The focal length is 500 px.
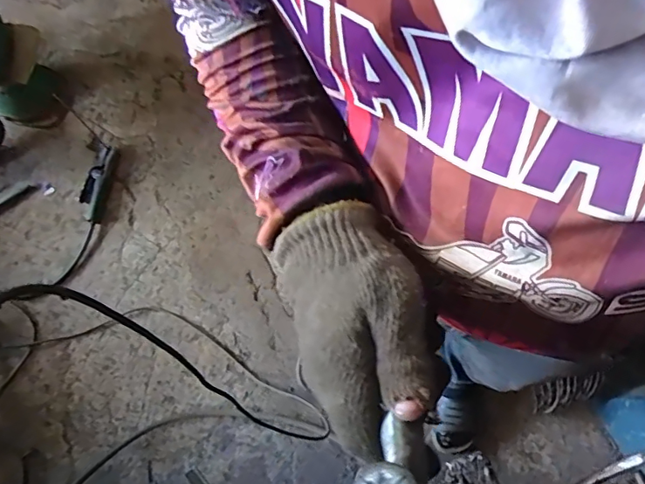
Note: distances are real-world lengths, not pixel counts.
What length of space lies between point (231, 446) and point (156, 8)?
4.484 feet

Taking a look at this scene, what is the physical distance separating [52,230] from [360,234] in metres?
1.290

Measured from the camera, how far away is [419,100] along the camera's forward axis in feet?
0.873

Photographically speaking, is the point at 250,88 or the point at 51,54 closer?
the point at 250,88

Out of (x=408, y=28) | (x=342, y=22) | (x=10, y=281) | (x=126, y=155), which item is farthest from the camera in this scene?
(x=126, y=155)

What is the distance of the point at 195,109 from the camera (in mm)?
1480

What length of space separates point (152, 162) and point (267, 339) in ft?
1.968

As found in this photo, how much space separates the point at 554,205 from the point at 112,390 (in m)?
1.183

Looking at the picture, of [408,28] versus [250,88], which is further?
[250,88]

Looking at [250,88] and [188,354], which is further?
[188,354]

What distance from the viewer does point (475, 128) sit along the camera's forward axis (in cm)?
24.9

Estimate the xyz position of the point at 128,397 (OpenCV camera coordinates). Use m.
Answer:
(-0.460, 0.369, 1.179)

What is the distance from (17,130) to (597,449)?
1.700 meters

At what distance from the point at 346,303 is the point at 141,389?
3.537 feet

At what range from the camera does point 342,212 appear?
29.1 cm

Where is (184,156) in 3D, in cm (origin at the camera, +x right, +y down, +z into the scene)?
(-38.6, -23.8, 141.3)

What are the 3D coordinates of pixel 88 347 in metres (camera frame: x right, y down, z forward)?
(-0.570, 0.258, 1.217)

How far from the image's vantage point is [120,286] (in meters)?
1.294

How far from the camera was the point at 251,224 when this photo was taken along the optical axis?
1.348 meters

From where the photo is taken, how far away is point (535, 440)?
1.125 meters

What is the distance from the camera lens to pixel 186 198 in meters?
1.378

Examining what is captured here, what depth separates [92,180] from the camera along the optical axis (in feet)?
4.498

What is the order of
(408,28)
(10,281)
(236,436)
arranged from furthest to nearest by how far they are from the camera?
(10,281)
(236,436)
(408,28)
